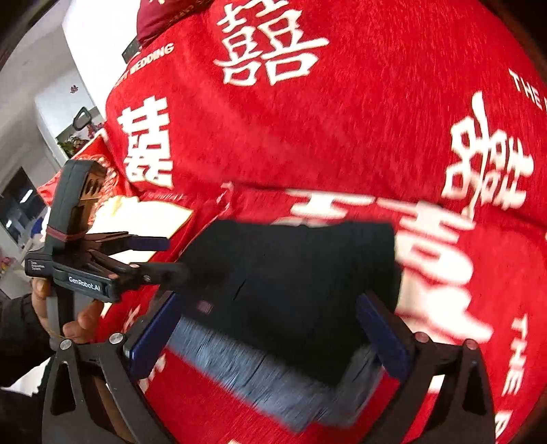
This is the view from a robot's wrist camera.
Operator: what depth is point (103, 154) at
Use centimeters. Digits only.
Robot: 66.8
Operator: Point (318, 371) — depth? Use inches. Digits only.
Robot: 4.9
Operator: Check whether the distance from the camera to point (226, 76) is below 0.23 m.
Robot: No.
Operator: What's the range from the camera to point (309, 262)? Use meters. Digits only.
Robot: 0.199
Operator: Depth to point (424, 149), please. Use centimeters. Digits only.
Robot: 22.3
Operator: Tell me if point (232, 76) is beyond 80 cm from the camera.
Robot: No.
